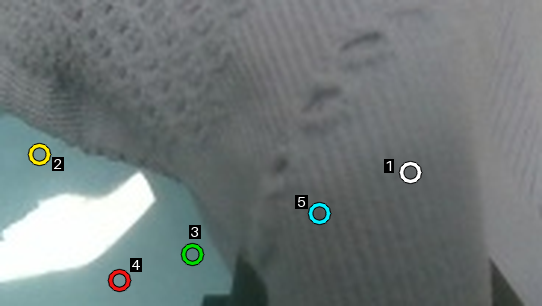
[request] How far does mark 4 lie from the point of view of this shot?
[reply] 0.304 meters.
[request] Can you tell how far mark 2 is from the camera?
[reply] 0.309 meters.
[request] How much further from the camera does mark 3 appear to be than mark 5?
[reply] 0.237 meters.
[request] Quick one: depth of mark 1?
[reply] 0.071 meters.
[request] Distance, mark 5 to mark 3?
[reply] 0.245 meters.
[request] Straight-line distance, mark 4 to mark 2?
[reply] 0.071 meters.
